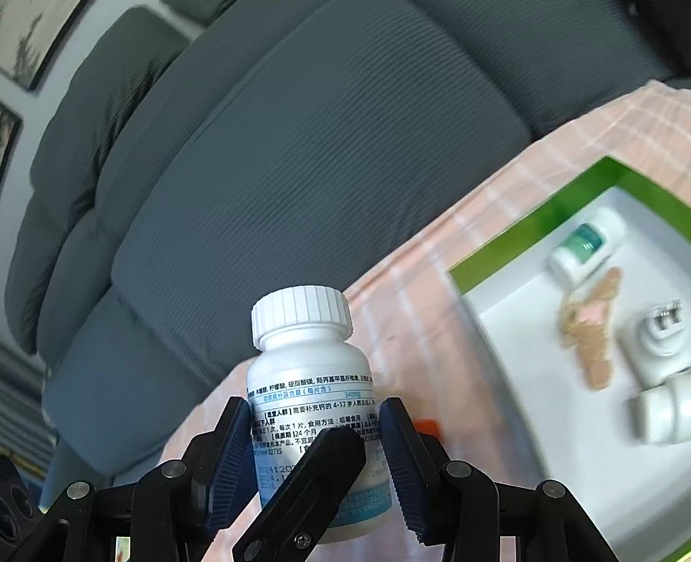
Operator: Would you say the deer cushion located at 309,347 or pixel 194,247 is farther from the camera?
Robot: I'd need a view that shows the deer cushion, and this one doesn't.
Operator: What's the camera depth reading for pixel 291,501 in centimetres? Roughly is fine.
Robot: Depth: 7 centimetres.
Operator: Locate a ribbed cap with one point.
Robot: 302,310
